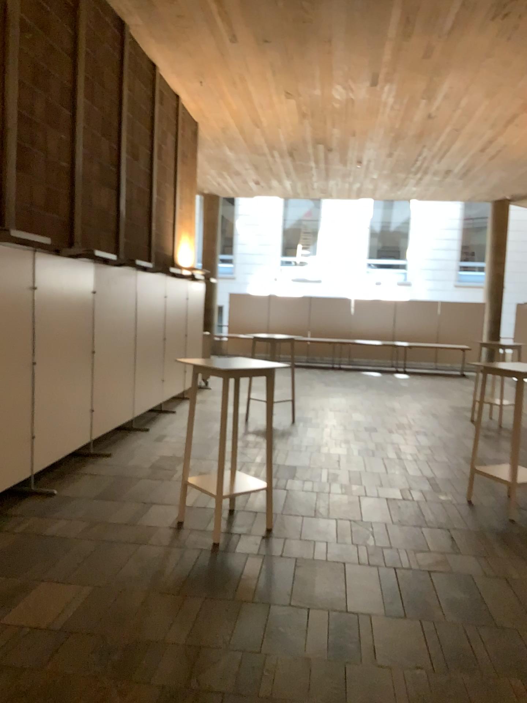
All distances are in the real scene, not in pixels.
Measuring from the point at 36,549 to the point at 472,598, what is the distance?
8.55 ft

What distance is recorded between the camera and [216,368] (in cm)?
402

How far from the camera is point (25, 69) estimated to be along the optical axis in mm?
4668

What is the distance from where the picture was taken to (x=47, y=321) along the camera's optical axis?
4.83 metres

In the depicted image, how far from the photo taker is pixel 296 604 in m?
3.15

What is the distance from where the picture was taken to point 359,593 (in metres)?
3.31

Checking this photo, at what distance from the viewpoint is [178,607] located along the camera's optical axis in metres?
3.05

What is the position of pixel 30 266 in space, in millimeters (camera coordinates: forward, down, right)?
(4598, -603, -1809)

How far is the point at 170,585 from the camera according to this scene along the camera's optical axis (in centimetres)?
328

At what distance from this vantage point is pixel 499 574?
3697 mm

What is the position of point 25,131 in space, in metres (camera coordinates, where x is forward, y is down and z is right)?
(4.69, -1.68, -1.89)

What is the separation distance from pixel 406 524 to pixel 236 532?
4.27 feet

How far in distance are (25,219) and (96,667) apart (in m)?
3.47

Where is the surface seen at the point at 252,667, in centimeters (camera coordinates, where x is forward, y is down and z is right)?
(258, 141, -4)

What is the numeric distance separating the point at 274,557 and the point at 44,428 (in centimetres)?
229

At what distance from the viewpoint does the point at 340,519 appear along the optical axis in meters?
4.44

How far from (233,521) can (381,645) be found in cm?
162
